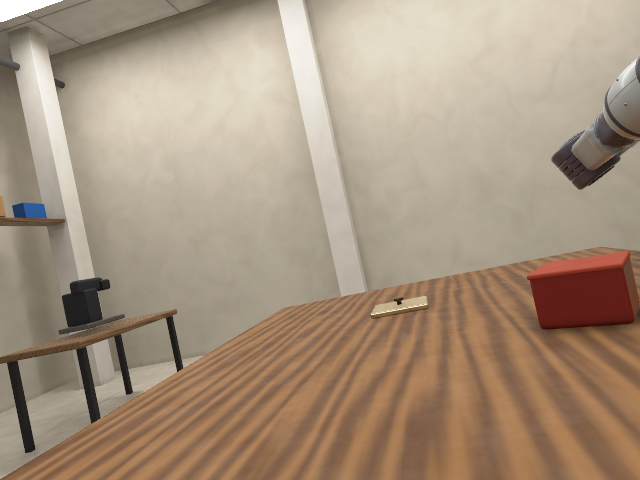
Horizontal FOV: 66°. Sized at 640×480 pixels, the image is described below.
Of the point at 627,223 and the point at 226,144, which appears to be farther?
the point at 226,144

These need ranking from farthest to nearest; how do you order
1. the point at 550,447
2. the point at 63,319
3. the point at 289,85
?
the point at 63,319
the point at 289,85
the point at 550,447

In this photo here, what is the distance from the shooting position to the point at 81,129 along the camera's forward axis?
20.906ft

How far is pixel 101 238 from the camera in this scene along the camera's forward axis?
6356 mm

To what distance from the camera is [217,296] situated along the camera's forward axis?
19.912ft

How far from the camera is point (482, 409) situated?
1.689ft

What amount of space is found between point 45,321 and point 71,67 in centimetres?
325.8

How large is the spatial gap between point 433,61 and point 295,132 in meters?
1.748

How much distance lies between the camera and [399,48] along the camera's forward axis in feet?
18.285

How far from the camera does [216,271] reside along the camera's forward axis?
19.894 ft

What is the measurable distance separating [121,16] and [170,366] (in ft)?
13.815

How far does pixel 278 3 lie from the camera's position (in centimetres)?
558.5

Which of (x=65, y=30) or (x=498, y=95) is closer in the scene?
(x=498, y=95)

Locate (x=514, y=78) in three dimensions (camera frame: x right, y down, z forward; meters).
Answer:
(2.111, -1.753, 5.347)

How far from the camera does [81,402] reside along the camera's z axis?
4.892 meters

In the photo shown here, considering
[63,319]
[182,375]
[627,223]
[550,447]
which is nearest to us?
[550,447]

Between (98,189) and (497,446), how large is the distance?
669.2cm

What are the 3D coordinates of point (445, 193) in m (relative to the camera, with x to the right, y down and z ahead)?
(1.405, -0.521, 5.516)

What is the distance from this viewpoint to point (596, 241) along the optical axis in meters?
5.230

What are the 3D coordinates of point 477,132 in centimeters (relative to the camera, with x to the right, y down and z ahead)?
(173.8, -118.6, 543.4)

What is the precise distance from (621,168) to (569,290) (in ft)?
17.362

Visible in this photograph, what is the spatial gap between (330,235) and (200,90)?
244.0cm

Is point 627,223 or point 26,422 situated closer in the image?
point 26,422
